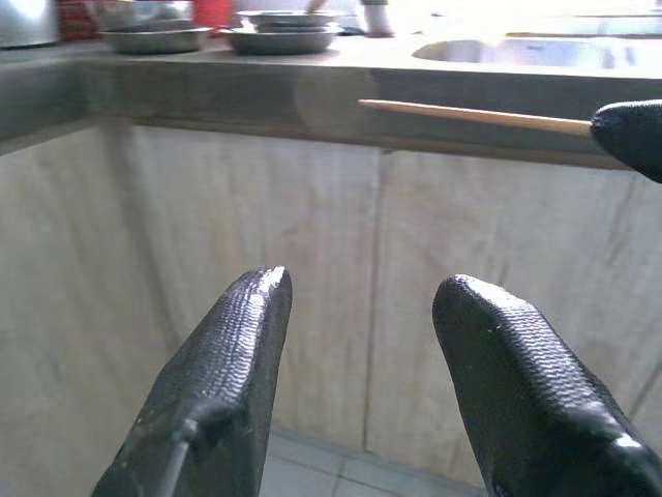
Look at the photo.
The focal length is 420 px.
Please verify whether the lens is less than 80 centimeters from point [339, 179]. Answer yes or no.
yes
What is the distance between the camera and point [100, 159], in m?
0.608 meters
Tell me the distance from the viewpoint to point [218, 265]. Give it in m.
0.742 meters
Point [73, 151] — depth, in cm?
56.7 centimeters
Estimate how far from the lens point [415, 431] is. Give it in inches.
31.3 inches
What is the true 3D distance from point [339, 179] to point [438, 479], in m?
0.658 meters
